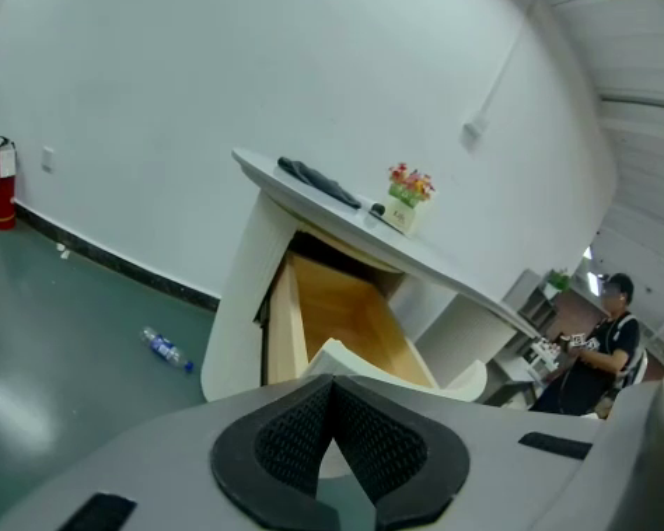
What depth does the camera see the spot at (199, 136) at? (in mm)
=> 616
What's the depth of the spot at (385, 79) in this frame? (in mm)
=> 628
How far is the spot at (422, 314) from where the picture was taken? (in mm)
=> 1133
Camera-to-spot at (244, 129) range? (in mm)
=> 639
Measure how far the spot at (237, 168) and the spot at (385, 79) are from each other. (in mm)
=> 638
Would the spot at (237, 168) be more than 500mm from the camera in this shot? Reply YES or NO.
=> YES
